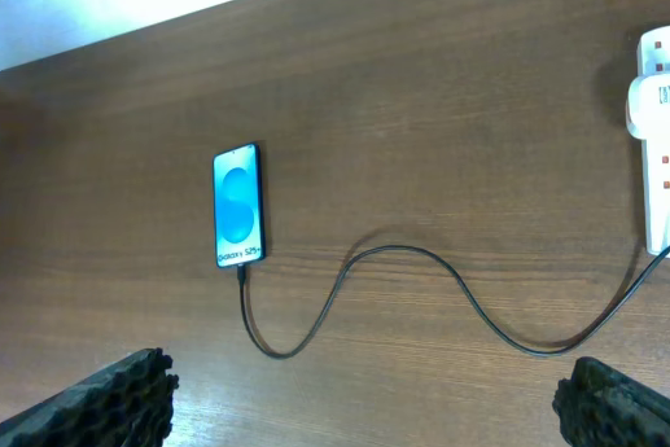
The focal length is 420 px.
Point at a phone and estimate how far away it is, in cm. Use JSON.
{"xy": [237, 178], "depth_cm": 56.2}
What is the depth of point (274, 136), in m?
0.565
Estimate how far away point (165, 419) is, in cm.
9.4
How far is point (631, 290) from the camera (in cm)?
37.3
